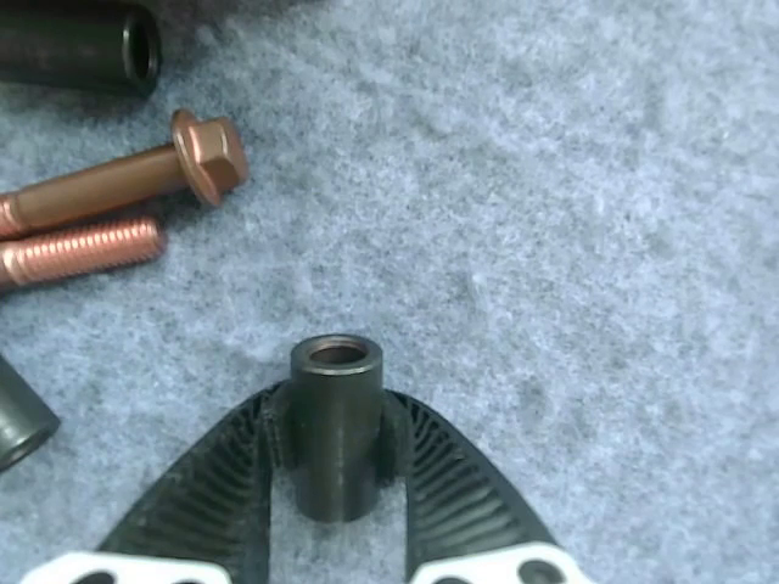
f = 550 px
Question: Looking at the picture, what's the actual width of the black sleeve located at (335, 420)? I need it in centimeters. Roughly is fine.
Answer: 2 cm

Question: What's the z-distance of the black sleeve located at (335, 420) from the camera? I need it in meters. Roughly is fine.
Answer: 0.11 m

